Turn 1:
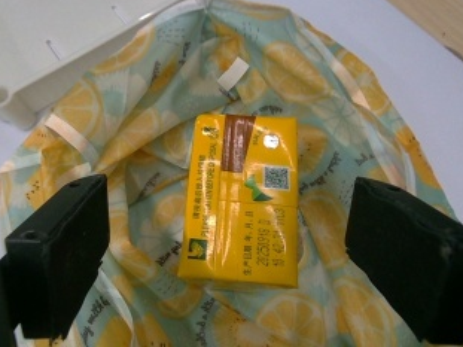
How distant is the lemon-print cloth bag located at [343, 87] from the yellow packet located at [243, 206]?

Around 5.8in.

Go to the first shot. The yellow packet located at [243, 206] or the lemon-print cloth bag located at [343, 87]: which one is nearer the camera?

The yellow packet.

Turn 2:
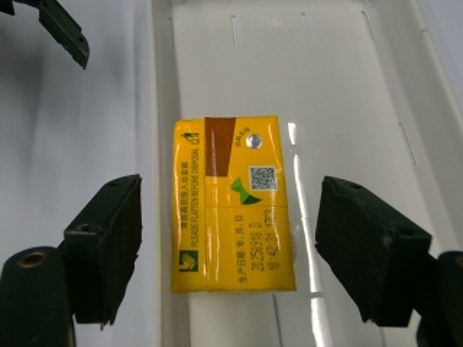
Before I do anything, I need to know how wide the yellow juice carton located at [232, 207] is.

Around 1.6in.

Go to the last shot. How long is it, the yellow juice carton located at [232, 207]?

Around 2.5in.

